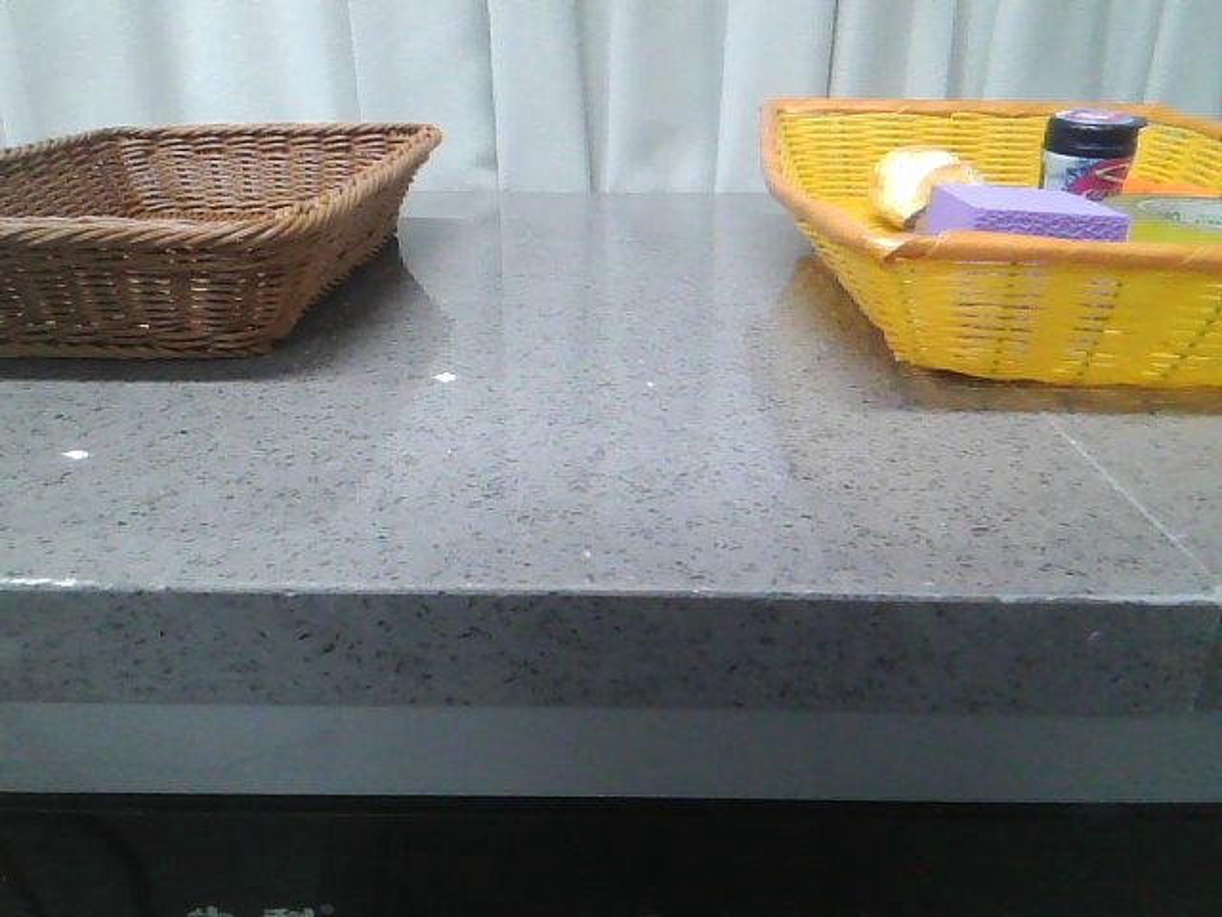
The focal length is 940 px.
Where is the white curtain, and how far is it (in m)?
(520, 96), 0.798 m
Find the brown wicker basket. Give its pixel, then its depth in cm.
(333, 193), 66.9 cm
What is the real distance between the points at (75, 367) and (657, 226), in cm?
54.9
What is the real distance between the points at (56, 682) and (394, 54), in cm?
66.2
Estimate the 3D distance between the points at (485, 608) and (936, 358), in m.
0.214
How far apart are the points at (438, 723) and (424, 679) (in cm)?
3.6
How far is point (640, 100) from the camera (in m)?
0.801
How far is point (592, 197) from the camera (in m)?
0.846
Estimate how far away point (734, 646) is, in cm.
25.5
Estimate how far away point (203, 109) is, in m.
0.832
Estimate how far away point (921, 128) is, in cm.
66.9
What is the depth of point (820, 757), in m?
0.295
